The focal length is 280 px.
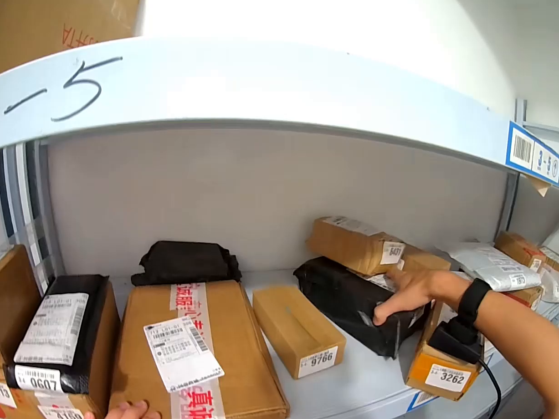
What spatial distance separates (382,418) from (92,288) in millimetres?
438

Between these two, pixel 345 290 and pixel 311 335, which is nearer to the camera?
pixel 311 335

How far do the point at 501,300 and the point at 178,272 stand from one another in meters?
0.49

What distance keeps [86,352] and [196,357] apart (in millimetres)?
144

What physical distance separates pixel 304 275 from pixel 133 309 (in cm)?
30.6

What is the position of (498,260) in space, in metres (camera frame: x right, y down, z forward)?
(0.461, 0.090, 0.452)

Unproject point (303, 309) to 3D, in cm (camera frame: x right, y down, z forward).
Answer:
(3.6, 14.9, 40.2)

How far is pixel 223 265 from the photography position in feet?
1.70

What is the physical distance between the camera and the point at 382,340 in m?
0.37

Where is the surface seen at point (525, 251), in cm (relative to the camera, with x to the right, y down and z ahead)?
(62.2, 7.9, 49.9)

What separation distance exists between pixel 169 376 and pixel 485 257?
0.62 m

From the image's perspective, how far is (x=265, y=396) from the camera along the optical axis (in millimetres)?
255

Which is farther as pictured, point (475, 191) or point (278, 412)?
point (475, 191)

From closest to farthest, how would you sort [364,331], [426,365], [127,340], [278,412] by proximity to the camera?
[278,412]
[426,365]
[127,340]
[364,331]

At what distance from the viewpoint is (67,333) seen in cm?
21.2

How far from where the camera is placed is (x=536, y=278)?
0.39m

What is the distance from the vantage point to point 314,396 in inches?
11.51

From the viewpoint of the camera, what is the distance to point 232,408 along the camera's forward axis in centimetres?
23.7

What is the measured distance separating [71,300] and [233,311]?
9.52 inches

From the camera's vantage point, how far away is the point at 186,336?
344 millimetres

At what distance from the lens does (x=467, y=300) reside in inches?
9.66

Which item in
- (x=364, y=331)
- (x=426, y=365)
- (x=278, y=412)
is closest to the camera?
(x=278, y=412)
